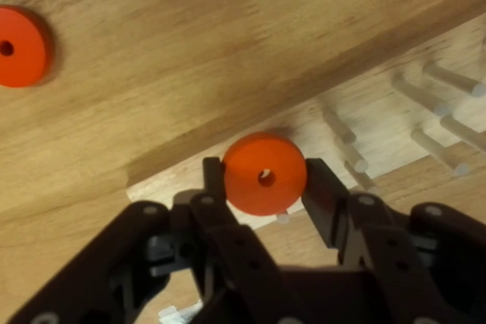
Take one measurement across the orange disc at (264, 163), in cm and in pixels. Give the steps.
True span ~ 3.7 cm
Edges: (261, 132), (269, 215)
Span in the image = sqrt((269 - 261)**2 + (215 - 132)**2) = 83 px
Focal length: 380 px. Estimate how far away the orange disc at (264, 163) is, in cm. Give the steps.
Depth = focal length * true span / span in the image = 380 * 3.7 / 83 = 16.9 cm
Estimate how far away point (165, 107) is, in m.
0.193
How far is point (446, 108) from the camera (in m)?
0.149
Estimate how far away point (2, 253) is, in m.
0.232
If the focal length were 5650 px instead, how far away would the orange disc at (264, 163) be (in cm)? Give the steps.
Depth = focal length * true span / span in the image = 5650 * 3.7 / 83 = 251.9 cm
